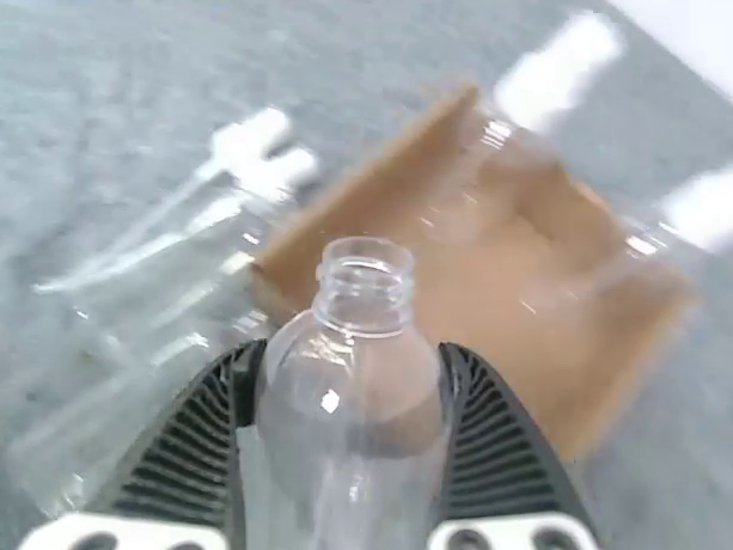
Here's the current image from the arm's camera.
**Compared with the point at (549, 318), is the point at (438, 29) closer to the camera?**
no

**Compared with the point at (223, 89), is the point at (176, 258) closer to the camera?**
yes

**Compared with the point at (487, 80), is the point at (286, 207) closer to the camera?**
yes

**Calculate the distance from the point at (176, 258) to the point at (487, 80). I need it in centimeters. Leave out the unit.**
25.1

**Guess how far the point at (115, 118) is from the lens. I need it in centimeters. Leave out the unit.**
31.7

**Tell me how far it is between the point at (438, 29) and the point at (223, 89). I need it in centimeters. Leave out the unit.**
16.8

